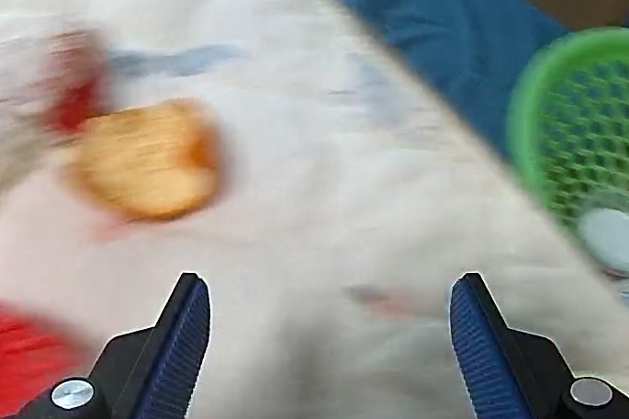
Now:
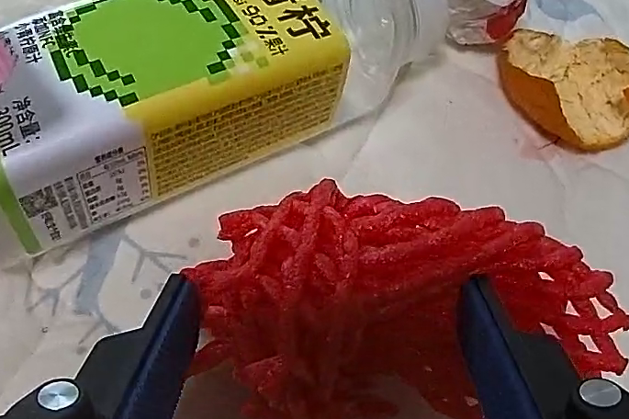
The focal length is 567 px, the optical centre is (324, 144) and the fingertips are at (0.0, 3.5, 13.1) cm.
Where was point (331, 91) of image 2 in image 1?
out of view
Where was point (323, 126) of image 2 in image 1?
out of view
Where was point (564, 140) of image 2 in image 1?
[142, 214]
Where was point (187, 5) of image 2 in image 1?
out of view
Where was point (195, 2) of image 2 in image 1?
out of view
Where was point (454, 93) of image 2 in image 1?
[45, 193]
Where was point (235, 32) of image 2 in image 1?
out of view
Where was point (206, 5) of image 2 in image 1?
out of view
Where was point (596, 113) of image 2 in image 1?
[161, 181]
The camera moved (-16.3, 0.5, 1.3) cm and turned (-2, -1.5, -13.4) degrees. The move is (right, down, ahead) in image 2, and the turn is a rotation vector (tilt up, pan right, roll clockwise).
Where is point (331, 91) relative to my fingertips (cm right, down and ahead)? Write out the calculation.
Same point in image 1: out of view, so can't triangulate
Depth by eye ≈ 16.1 cm
Right of the camera = (x - centre x) · depth / focal length = (331 - 324) · 16.1 / 567 = 0.2 cm
Down from the camera = (y - centre y) · depth / focal length = (91 - 144) · 16.1 / 567 = -1.5 cm
From the fingertips = (right, down, depth) - fingertips = (0.2, -1.5, 16.1) - (0.0, 3.5, 13.1) = (0.2, -5.0, 3.0) cm
Between the fingers? no
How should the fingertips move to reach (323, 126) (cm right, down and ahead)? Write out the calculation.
Same point in image 1: out of view, so can't triangulate
Depth by eye ≈ 17.5 cm
Right of the camera = (x - centre x) · depth / focal length = (323 - 324) · 17.5 / 567 = 0.0 cm
Down from the camera = (y - centre y) · depth / focal length = (126 - 144) · 17.5 / 567 = -0.6 cm
From the fingertips = (right, down, depth) - fingertips = (0.0, -0.6, 17.5) - (0.0, 3.5, 13.1) = (0.0, -4.1, 4.4) cm
Between the fingers? no
